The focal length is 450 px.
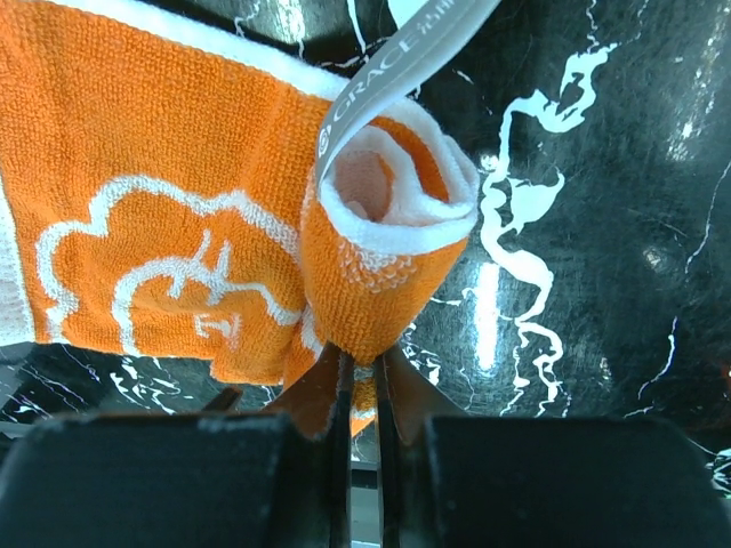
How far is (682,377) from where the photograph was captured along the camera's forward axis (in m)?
0.18

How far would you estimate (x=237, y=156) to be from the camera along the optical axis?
0.13 m

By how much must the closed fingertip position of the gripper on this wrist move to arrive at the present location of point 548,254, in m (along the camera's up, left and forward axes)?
(0.028, -0.062, 0.000)

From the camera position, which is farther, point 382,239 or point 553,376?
point 553,376

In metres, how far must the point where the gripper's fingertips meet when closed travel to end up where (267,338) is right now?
0.04

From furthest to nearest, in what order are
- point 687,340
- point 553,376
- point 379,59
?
1. point 553,376
2. point 687,340
3. point 379,59

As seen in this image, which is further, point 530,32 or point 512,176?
point 512,176

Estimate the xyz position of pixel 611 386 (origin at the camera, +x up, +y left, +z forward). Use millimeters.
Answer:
(-47, -105, 193)

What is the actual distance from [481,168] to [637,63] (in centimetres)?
4.5

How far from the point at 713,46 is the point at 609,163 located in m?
0.03

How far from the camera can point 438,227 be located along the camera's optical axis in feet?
0.34

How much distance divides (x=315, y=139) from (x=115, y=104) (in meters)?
0.06

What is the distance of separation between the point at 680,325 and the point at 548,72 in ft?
0.36

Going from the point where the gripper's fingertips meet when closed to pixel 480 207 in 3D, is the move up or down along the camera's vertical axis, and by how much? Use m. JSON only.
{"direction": "up", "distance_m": 0.042}

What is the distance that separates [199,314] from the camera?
17.4 cm

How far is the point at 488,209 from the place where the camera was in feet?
0.46

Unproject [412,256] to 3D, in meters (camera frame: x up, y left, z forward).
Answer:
(0.005, -0.010, 0.104)

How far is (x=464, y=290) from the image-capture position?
16.7cm

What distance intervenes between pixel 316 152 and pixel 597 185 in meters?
0.08

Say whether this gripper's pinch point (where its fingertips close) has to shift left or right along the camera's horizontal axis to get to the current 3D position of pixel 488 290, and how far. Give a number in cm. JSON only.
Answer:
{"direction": "right", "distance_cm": 4.5}

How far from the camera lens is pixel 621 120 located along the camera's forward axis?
0.379 feet

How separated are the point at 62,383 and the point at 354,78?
0.947 feet

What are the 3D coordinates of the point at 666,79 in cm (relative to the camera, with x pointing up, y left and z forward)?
(4.8, -7.2, 10.7)

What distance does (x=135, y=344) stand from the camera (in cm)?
18.9

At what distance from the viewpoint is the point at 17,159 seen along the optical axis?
0.14 metres

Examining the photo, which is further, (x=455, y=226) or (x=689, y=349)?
(x=689, y=349)

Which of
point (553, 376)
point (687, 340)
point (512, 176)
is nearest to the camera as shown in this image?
point (512, 176)
